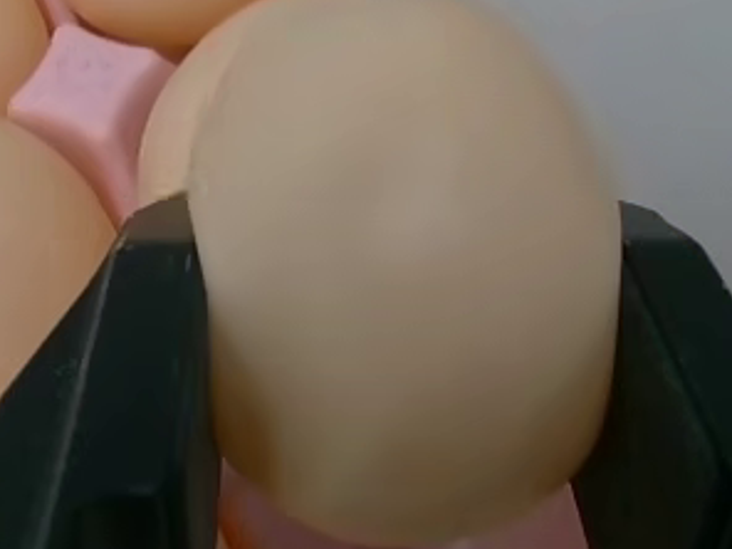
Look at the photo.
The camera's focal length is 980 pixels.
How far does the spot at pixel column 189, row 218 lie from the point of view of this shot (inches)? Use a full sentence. The distance from the camera to the spot at pixel column 189, row 218 is 3.3 in.
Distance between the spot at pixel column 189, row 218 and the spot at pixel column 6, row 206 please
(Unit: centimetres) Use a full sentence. The distance from the spot at pixel column 189, row 218 to the spot at pixel column 6, row 206 is 4.1 cm.
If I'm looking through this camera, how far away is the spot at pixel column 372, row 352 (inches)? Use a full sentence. The camera is separated from the spot at pixel column 372, row 352 by 2.8 in.
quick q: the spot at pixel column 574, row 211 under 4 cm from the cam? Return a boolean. False
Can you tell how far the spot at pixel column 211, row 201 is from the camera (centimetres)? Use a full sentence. The spot at pixel column 211, row 201 has a depth from the camera of 7.7 cm.
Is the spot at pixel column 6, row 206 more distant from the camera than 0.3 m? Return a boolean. False
